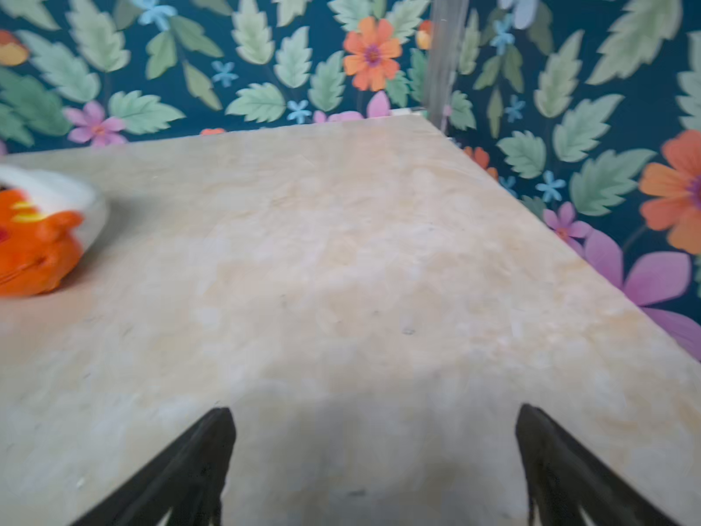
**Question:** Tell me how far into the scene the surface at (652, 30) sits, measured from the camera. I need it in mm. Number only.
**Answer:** 208

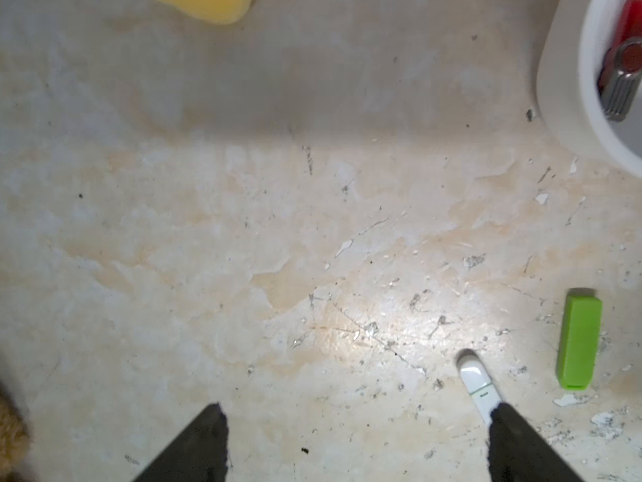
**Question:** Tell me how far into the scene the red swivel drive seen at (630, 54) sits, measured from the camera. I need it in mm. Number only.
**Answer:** 151

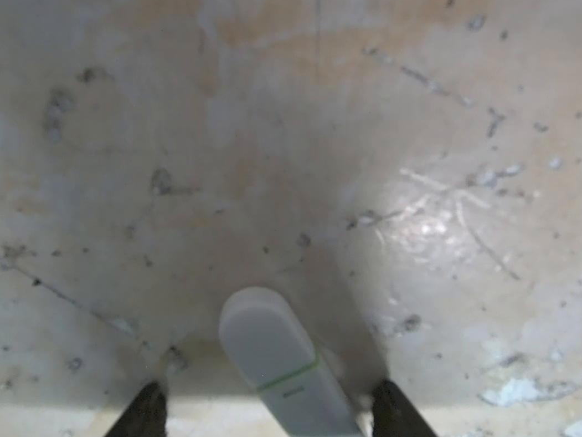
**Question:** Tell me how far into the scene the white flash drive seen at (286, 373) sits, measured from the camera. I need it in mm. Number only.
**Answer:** 86

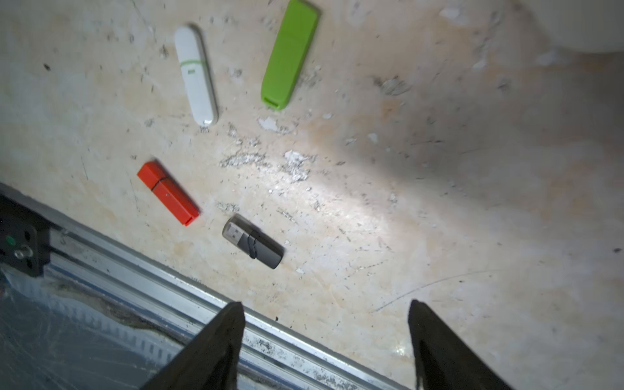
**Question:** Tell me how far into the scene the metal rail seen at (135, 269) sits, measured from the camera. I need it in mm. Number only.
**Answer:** 227

